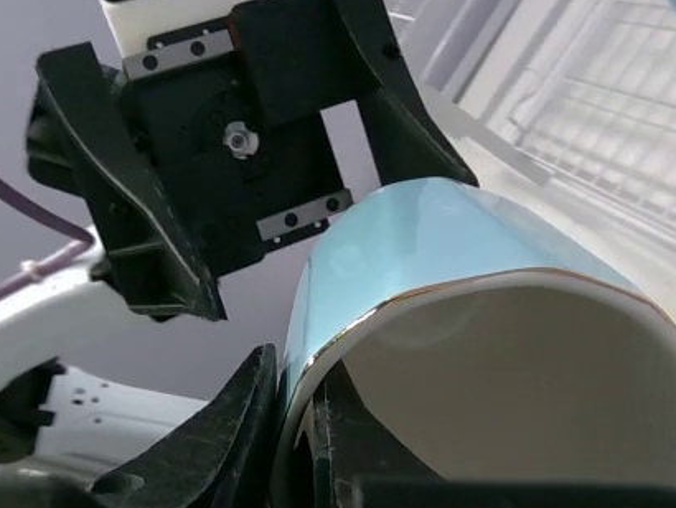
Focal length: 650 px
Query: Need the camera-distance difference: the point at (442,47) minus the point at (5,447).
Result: The depth of the point at (442,47) exceeds that of the point at (5,447) by 0.354 m.
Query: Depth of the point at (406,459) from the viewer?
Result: The depth at the point at (406,459) is 0.082 m.
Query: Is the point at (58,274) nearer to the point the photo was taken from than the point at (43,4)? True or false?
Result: true
